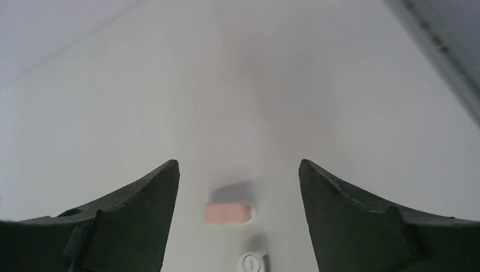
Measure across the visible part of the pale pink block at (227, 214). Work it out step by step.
Real size ≈ 2.3 cm
Endpoints: (227, 203), (227, 223)
Apparent size = 223 - 203 = 20 px
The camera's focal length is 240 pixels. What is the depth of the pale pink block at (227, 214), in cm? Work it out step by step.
Depth = focal length × real size / apparent size = 240 × 2.3 / 20 = 27.6 cm
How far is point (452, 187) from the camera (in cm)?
24.5
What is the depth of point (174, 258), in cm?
32.1
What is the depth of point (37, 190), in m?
0.440
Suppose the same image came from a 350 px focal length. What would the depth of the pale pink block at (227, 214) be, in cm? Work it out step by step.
Depth = focal length × real size / apparent size = 350 × 2.3 / 20 = 40.2 cm
